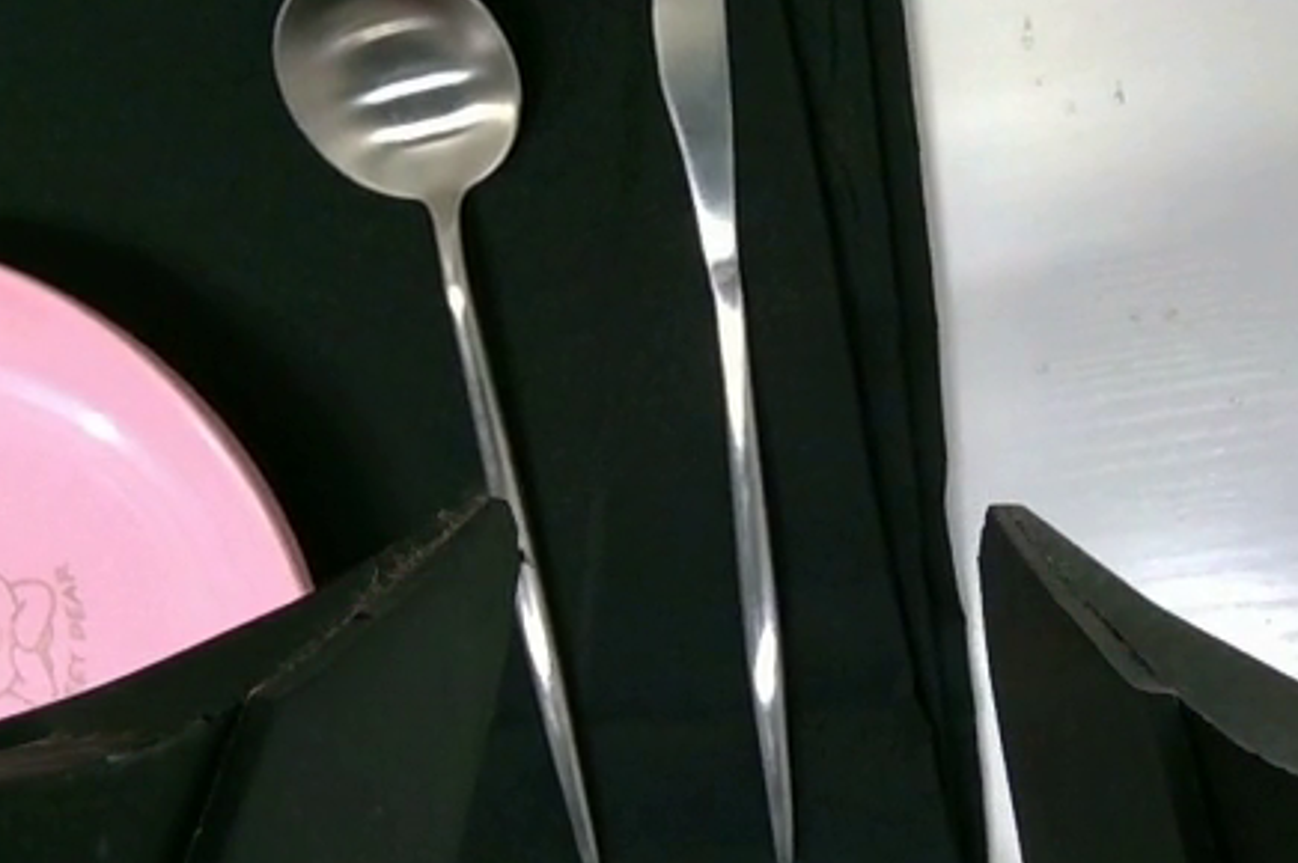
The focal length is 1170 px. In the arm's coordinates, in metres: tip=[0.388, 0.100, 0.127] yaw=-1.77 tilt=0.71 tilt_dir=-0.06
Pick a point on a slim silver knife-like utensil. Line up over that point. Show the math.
Slim silver knife-like utensil: pixel (686, 4)
Spot straight below the gripper: (824, 390)
Offset right in the picture ~ -0.028 m
Offset up in the picture ~ 0.080 m
Picture right, in the arm's axes = (cos(yaw), sin(yaw)) = (cos(-1.77), sin(-1.77)) = (-0.198, -0.980)
Picture up, in the arm's axes = (-sin(yaw), cos(yaw)) = (0.980, -0.198)
Move = offset right * picture right + offset up * picture up = -0.028 * (-0.198, -0.980) + 0.080 * (0.980, -0.198) = (0.084, 0.012) m
Target = tip + move = (0.388, 0.100) + (0.084, 0.012) = (0.472, 0.112) m
Distance to move = sqrt(0.084**2 + 0.012**2) = 0.085 m
Lined up to begin with (within 0.02 m)? 0.085 >= 0.02, so no
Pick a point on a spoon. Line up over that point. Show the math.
Spoon: pixel (394, 69)
Spot straight below the gripper: (824, 390)
Offset right in the picture ~ -0.084 m
Offset up in the picture ~ 0.066 m
Picture right, in the arm's axes = (cos(yaw), sin(yaw)) = (cos(-1.77), sin(-1.77)) = (-0.198, -0.980)
Picture up, in the arm's axes = (-sin(yaw), cos(yaw)) = (0.980, -0.198)
Move = offset right * picture right + offset up * picture up = -0.084 * (-0.198, -0.980) + 0.066 * (0.980, -0.198) = (0.081, 0.069) m
Target = tip + move = (0.388, 0.100) + (0.081, 0.069) = (0.469, 0.169) m
Distance to move = sqrt(0.081**2 + 0.069**2) = 0.106 m
Lined up to begin with (within 0.02 m)? 0.106 >= 0.02, so no
